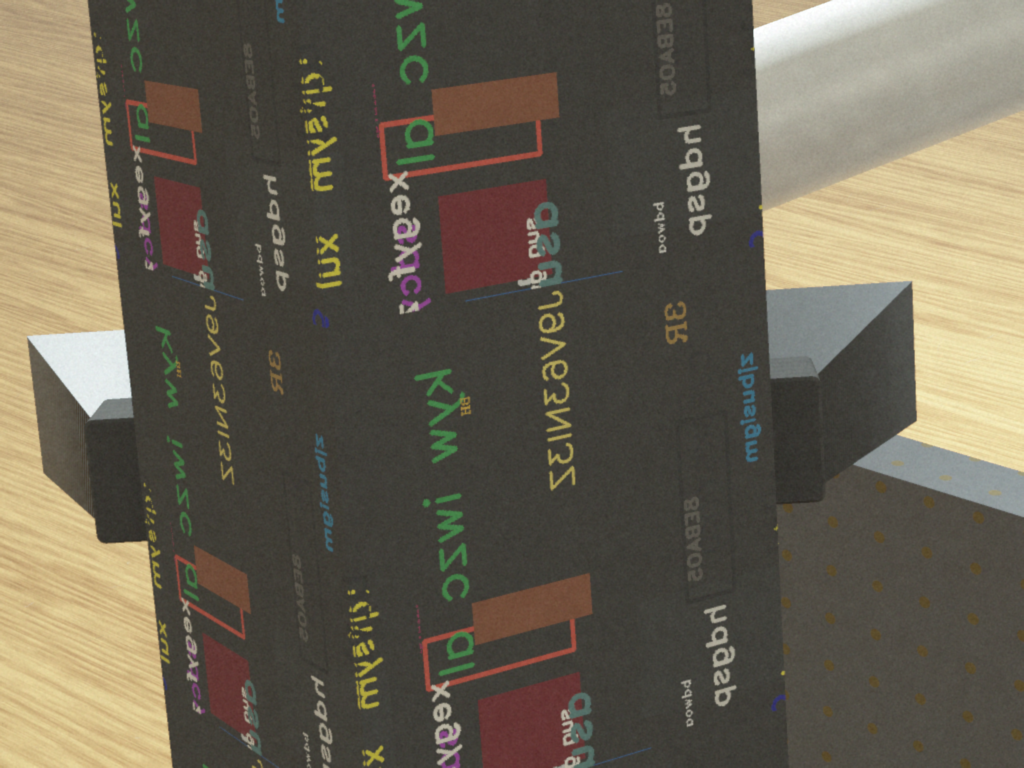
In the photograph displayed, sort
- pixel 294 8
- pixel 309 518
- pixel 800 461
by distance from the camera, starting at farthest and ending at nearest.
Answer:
pixel 800 461 → pixel 309 518 → pixel 294 8

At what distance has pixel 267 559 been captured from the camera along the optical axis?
33.6 centimetres

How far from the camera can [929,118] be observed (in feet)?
1.986

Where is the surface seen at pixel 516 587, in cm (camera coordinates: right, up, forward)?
(0.1, -2.7, 32.8)

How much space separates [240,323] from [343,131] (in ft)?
0.125

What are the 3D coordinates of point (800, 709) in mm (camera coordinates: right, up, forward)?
(70, -79, 599)

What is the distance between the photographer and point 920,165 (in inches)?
131.75

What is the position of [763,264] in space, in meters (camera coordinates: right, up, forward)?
(0.035, 0.016, 0.340)

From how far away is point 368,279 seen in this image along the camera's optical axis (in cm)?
30.8

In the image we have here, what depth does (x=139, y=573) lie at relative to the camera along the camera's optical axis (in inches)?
90.82

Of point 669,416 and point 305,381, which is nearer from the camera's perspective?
point 305,381

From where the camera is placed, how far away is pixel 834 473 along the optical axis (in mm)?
388

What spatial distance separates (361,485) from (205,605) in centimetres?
5.6

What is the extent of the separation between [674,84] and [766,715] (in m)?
0.092

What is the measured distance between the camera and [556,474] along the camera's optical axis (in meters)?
0.328

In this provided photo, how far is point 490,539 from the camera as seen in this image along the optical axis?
32.4 centimetres

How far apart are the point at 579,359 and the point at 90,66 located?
3.685 metres

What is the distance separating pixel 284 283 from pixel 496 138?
33 millimetres

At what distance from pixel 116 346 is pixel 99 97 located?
7.1cm

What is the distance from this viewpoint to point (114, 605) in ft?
7.382

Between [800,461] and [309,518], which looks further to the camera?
[800,461]

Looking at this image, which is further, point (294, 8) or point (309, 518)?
point (309, 518)

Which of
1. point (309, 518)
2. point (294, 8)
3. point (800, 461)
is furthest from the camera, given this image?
point (800, 461)
